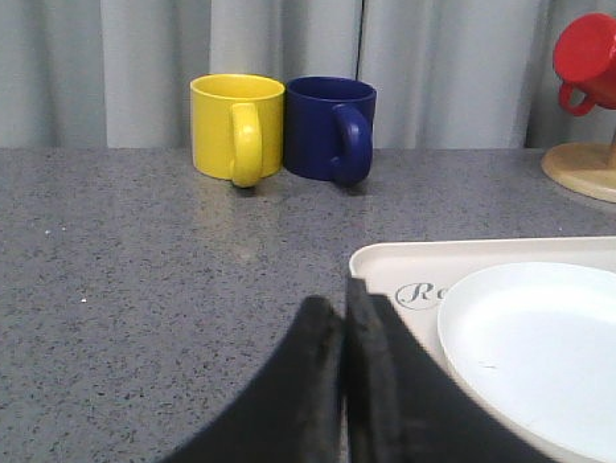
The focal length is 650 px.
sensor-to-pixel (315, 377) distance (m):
0.090
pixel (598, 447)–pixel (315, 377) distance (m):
0.293
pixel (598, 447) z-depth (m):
0.329
